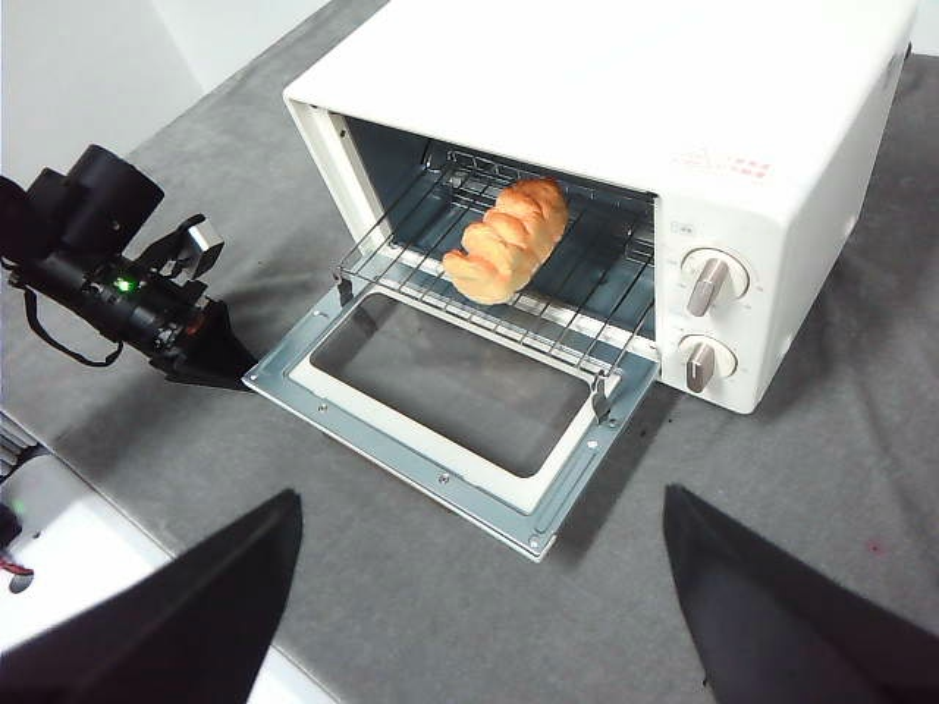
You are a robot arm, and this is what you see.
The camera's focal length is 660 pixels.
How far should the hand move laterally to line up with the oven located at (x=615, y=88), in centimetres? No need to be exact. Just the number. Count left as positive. -8
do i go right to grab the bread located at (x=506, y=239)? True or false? True.
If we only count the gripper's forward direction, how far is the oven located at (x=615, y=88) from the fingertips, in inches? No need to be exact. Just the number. 13
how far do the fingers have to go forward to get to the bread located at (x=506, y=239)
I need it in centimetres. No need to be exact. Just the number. 34
